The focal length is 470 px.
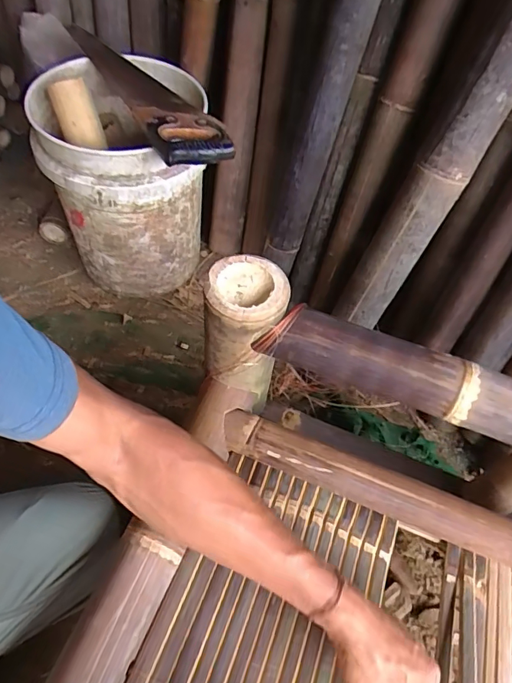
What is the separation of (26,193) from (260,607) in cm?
111.4

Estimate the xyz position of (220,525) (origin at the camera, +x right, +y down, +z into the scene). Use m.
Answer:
(-0.028, 0.146, 0.372)

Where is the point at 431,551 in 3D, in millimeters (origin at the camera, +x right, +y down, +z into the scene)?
(296, 353, 795)

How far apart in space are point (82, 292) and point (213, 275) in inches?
25.91

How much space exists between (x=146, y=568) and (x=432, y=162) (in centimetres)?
59.9

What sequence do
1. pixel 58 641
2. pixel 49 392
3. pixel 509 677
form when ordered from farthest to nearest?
1. pixel 58 641
2. pixel 509 677
3. pixel 49 392

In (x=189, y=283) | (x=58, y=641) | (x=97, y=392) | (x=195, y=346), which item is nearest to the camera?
(x=97, y=392)

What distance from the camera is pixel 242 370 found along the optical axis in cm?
50.8

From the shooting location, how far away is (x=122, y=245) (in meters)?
0.870

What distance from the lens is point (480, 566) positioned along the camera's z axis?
0.489 metres

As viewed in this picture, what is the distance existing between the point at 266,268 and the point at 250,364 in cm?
10.5

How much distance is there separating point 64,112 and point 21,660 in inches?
32.07

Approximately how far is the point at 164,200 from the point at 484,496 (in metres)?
0.651

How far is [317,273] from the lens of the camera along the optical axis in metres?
0.914

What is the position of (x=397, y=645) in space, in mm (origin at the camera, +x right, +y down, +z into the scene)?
(110, 236, 366)

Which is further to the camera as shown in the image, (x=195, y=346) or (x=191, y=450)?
(x=195, y=346)

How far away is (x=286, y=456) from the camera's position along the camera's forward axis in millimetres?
518

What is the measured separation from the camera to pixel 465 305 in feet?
2.554

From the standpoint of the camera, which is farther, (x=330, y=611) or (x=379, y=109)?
(x=379, y=109)

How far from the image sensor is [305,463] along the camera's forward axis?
51.6 centimetres

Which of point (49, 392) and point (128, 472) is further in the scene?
point (128, 472)

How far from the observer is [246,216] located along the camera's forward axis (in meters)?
1.026

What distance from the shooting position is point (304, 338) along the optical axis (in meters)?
0.452
